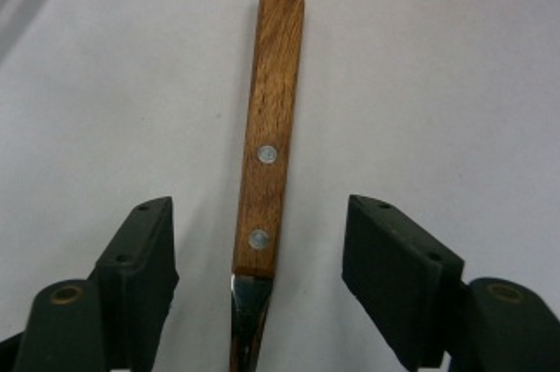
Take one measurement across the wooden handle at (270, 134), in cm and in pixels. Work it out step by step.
Physical size ≈ 1.4 cm
Endpoints: (246, 132), (289, 137)
Apparent size = √((289 − 246)² + (137 − 132)²) = 43 px
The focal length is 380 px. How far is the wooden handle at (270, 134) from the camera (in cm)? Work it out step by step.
Depth = focal length × physical size / apparent size = 380 × 1.4 / 43 = 12.4 cm
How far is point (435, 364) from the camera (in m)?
0.072
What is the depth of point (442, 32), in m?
0.142
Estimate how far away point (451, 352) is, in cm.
6.7
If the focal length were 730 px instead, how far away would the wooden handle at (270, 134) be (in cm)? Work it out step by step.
Depth = focal length × physical size / apparent size = 730 × 1.4 / 43 = 23.8 cm
